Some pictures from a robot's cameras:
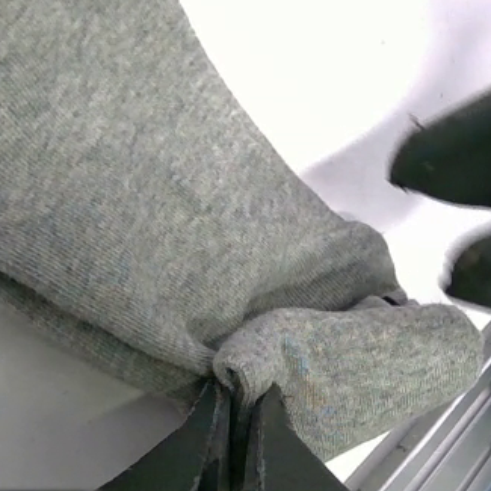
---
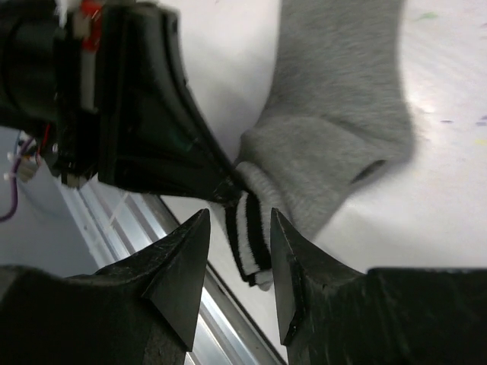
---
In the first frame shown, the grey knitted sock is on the left.
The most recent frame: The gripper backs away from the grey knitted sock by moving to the left.
